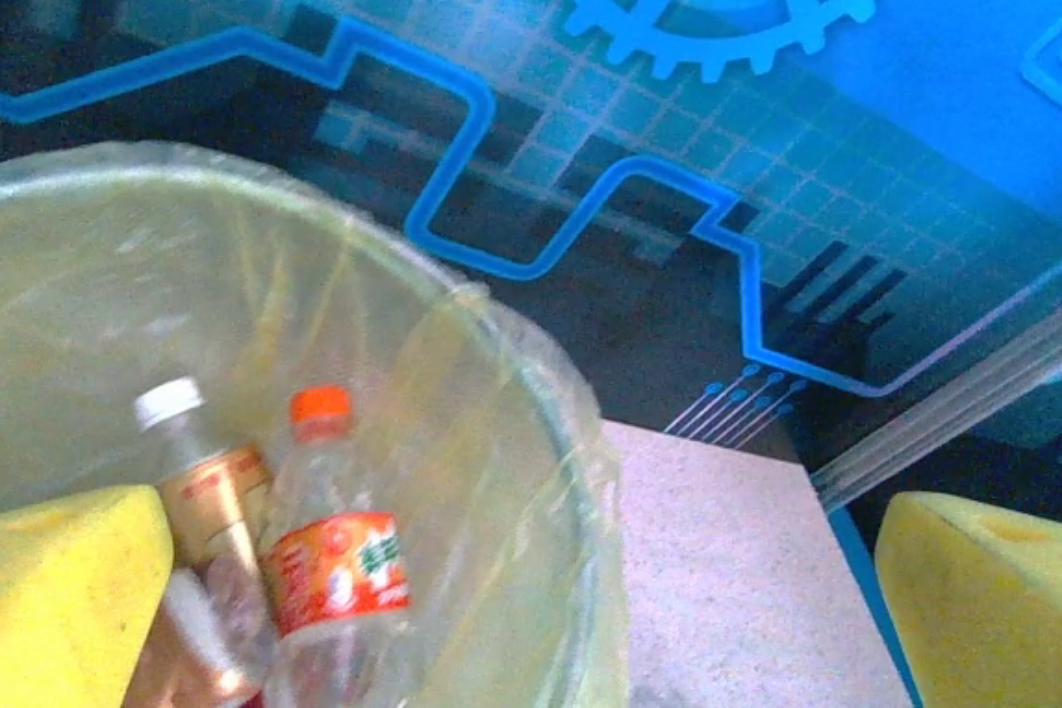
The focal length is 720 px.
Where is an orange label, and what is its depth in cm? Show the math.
Location: (332, 569)
Edge pixels: (269, 584), (401, 554)
Apparent size = sqrt((401 - 269)**2 + (584 - 554)**2) = 135 px
Physical size ~ 5.9 cm
Depth = focal length * physical size / apparent size = 720 * 5.9 / 135 = 31.5 cm
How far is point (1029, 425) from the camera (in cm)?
75.7
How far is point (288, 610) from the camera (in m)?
0.305
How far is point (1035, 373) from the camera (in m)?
0.755
